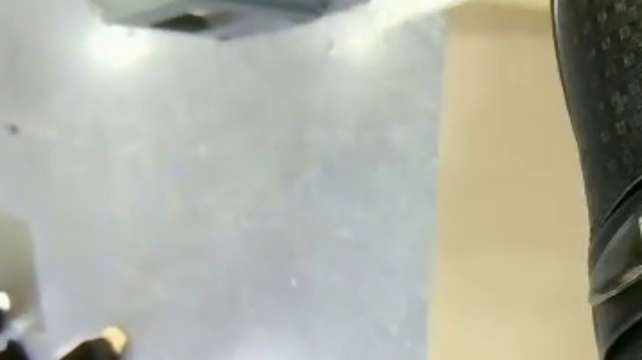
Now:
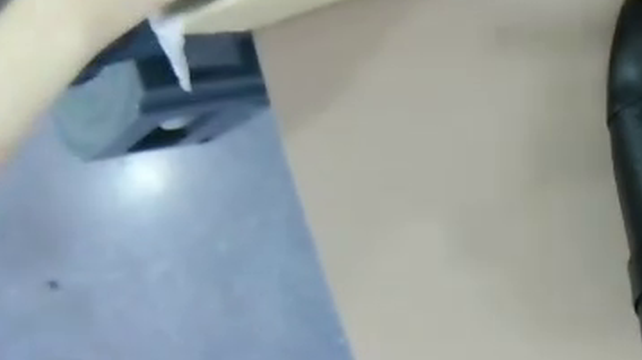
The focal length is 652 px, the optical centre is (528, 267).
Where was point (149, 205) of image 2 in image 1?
[143, 84]
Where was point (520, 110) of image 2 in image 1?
out of view
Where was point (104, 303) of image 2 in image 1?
[61, 166]
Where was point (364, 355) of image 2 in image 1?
out of view
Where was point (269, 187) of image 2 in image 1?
[274, 107]
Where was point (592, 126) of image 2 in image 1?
out of view
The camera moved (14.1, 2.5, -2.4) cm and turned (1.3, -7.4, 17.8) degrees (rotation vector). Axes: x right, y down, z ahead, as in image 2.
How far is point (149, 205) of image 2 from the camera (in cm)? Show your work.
In image 1: (143, 84)
Lens distortion: too large to triangulate
Depth by eye ≈ 150.9 cm
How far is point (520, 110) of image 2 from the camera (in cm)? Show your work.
In image 1: out of view, so can't triangulate
Depth by eye ≈ 38.8 cm
